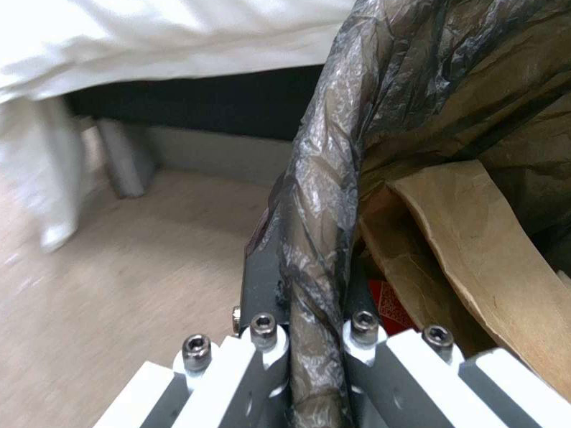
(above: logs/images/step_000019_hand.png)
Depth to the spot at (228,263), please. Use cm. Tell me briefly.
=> The camera is 71.3cm from the spot at (228,263).
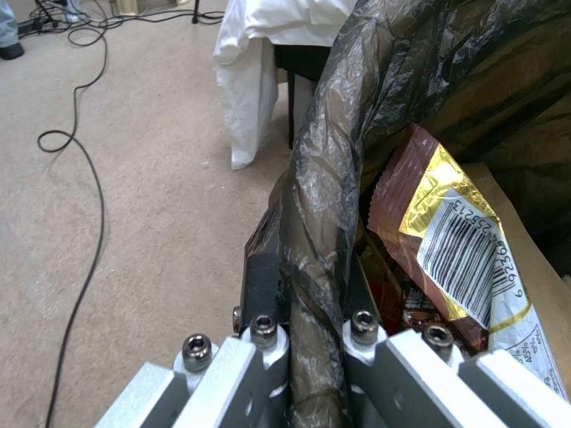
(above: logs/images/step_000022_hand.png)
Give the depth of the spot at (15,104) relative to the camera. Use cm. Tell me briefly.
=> Depth: 118.9cm.
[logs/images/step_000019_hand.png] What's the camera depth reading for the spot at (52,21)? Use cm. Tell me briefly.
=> That's 53.8cm.
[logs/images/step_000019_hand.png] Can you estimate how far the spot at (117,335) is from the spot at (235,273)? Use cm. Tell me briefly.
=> Roughly 23.9cm.
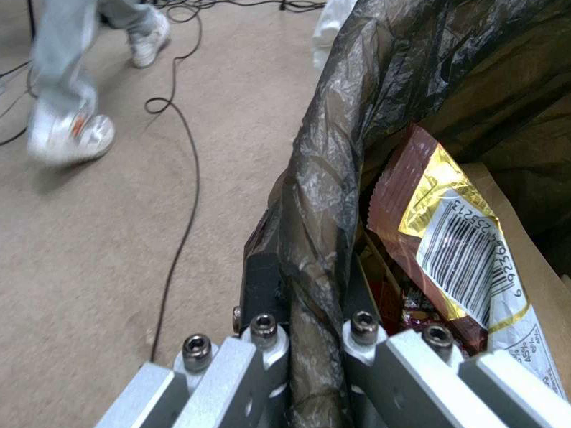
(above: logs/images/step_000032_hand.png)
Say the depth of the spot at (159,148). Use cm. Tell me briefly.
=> Close to 101.8cm.
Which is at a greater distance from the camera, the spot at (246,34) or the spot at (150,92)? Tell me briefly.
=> The spot at (246,34) sits farther back.
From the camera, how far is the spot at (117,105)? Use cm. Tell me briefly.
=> The camera is 117.8cm from the spot at (117,105).
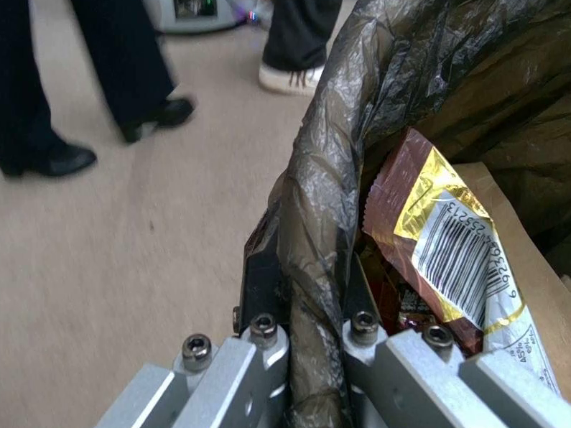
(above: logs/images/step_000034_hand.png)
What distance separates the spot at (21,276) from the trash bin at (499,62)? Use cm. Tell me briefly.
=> Approximately 76.7cm.
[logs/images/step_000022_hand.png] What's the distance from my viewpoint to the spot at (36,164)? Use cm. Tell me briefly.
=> Depth: 97.3cm.
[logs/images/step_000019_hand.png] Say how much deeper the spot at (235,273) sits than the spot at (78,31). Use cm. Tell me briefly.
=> Close to 16.0cm.
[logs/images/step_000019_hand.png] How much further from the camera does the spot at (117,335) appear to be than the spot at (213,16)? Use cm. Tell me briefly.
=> Just about 17.8cm.
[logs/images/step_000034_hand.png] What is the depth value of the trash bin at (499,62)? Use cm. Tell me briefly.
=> Depth: 20.7cm.
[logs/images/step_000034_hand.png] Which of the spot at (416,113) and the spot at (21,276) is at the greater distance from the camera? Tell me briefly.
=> The spot at (21,276) is further away.
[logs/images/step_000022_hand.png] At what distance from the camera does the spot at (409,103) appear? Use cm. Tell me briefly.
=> Maybe 17.1cm.
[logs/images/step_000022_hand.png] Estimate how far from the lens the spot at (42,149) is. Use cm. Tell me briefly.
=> Estimated at 101.9cm.
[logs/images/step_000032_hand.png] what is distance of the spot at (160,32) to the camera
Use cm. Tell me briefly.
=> It's about 140.5cm away.
